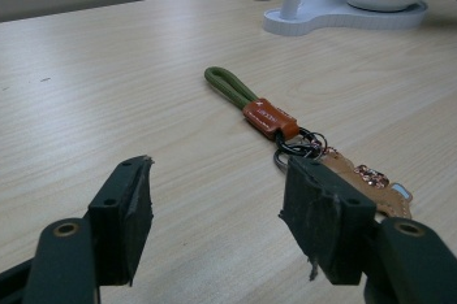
[request] Imagine looking back at the camera from the far side of the scene. Would the orange tag at pixel x=267, y=117 be on your left or right compared to the tan leather charm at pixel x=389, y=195?
[reply] right
[request] From the camera's view, to catch the tan leather charm before it topples sideways into the orange tag at pixel x=267, y=117, put the support on its left or right side?
[reply] left
